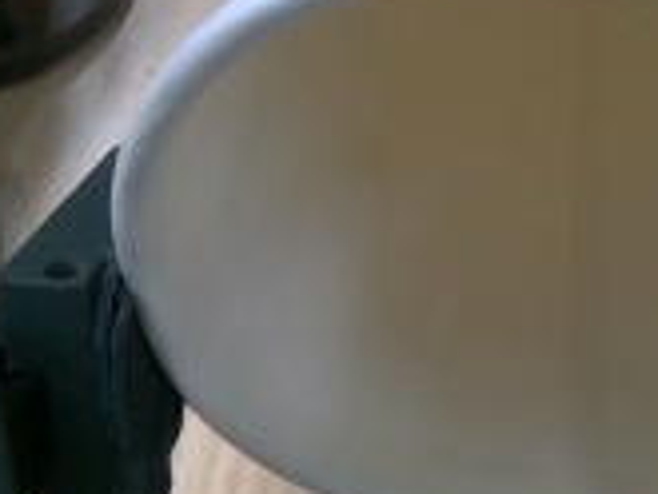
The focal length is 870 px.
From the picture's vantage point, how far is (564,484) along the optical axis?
90 millimetres

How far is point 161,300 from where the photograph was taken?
0.249 ft

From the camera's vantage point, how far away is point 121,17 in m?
0.241

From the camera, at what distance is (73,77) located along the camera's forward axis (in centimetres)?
23.1

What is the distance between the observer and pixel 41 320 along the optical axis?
0.071 meters

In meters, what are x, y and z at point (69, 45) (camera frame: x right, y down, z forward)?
(-0.067, -0.053, 0.230)

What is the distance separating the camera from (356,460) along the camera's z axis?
0.090 metres

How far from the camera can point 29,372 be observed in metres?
0.072

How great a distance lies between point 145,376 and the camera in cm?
8.1

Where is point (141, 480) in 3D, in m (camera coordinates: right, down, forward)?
(-0.016, 0.020, 0.081)

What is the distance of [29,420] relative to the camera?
7.2 centimetres
